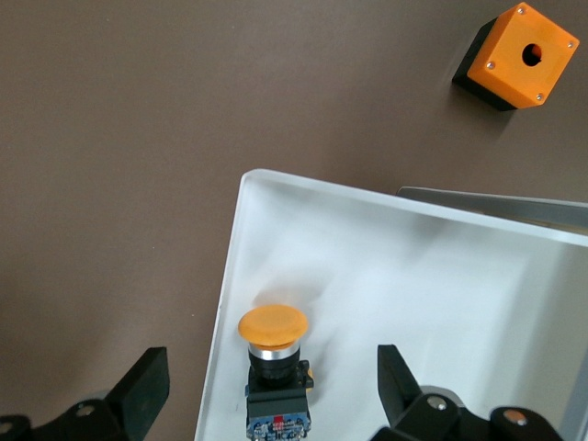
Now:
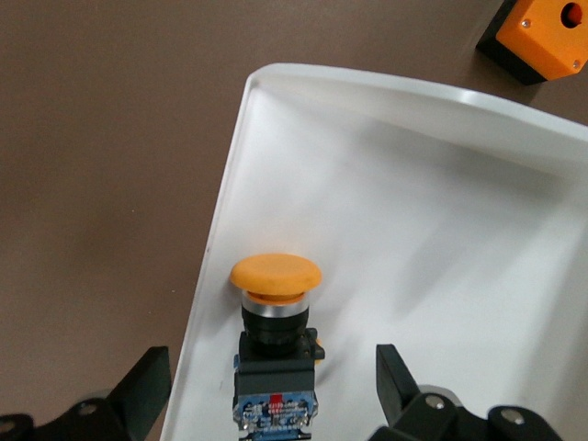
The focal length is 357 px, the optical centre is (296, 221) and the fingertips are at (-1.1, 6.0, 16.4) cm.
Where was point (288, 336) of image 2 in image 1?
[284, 372]
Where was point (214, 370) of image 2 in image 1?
[230, 397]
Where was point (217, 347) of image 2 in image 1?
[231, 379]
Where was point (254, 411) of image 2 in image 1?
[262, 429]
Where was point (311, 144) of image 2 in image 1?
[297, 219]
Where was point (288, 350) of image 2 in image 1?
[285, 381]
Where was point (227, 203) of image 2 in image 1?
[232, 272]
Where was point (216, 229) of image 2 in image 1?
[225, 291]
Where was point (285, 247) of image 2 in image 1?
[280, 299]
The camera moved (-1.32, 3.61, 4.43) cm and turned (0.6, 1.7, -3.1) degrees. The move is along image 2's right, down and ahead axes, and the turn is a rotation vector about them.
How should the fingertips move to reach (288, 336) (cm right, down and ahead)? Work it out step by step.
In image 1: (284, 372)
Lens distortion: small
Corrected for the turn = (284, 372) rotated by (-0.6, -1.7, 3.1) degrees = (265, 376)
Disparity in y = 376 - 336 = 40 px
Pixels from centre = 376 - 221 = 155 px
Depth = (focal length * move down - pixels from centre * move ahead) / disparity = (357 * 3.61 - 155 * 4.43) / 40 = (1288.77 - 686.65) / 40 = 602.12 / 40 = 15.1 cm
Right of the camera = (x - centre x) * depth / focal length = (288 - 296) * 15.1 / 357 = -0.3 cm
Down from the camera = (y - centre y) * depth / focal length = (336 - 221) * 15.1 / 357 = 4.9 cm
Offset = (right, down, depth) - fingertips = (-0.3, 4.9, 15.1) - (-1.1, 6.0, 16.4) = (0.8, -1.1, -1.3) cm
Between the fingers? maybe
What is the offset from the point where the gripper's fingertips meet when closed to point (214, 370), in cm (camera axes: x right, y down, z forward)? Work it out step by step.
In image 1: (230, 397)
Lens distortion: small
Corrected for the turn = (230, 397) rotated by (-0.6, -1.7, 3.1) degrees = (209, 399)
Disparity in y = 399 - 370 = 29 px
Pixels from centre = 399 - 221 = 178 px
Depth = (focal length * move down - pixels from centre * move ahead) / disparity = (357 * 3.61 - 178 * 4.43) / 29 = (1288.77 - 788.54) / 29 = 500.23 / 29 = 17.2 cm
Right of the camera = (x - centre x) * depth / focal length = (214 - 296) * 17.2 / 357 = -4.0 cm
Down from the camera = (y - centre y) * depth / focal length = (370 - 221) * 17.2 / 357 = 7.2 cm
Offset = (right, down, depth) - fingertips = (-4.0, 7.2, 17.2) - (-1.1, 6.0, 16.4) = (-2.9, 1.2, 0.8) cm
Between the fingers? maybe
